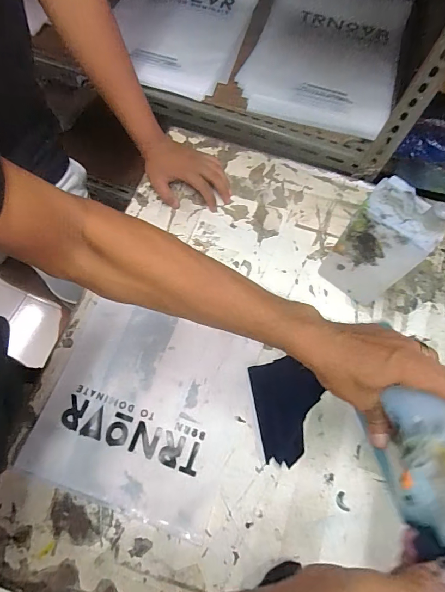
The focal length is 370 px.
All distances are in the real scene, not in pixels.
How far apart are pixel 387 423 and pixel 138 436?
1.010ft

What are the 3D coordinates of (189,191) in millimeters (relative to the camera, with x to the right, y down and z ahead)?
(-59, -184, 636)

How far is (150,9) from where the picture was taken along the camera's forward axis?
0.73 m

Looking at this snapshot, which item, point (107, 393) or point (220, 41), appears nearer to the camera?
point (107, 393)

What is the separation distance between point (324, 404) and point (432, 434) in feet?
0.76

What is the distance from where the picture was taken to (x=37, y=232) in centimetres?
26.9

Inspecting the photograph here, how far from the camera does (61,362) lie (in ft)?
1.72

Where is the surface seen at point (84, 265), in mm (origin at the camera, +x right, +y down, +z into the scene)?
(-117, -27, 310)

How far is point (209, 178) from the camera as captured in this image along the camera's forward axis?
2.000 ft

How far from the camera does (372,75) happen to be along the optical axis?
0.67 m

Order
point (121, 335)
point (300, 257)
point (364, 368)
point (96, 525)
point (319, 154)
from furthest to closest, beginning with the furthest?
1. point (319, 154)
2. point (300, 257)
3. point (121, 335)
4. point (96, 525)
5. point (364, 368)

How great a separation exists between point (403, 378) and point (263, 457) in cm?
24.6

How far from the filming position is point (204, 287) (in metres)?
0.32

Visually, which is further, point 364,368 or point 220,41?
point 220,41

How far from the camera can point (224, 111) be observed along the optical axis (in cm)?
66.4

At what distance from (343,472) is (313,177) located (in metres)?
0.47

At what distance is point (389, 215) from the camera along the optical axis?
16.30 inches

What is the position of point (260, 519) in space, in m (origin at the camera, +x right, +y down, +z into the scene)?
(0.046, 0.272, 0.473)

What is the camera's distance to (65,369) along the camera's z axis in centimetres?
52.1

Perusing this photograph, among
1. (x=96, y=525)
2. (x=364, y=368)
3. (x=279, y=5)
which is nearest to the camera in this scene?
(x=364, y=368)

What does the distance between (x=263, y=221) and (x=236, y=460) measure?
0.37m

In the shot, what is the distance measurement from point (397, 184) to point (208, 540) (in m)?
0.47

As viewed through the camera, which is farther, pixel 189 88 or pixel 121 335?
pixel 189 88
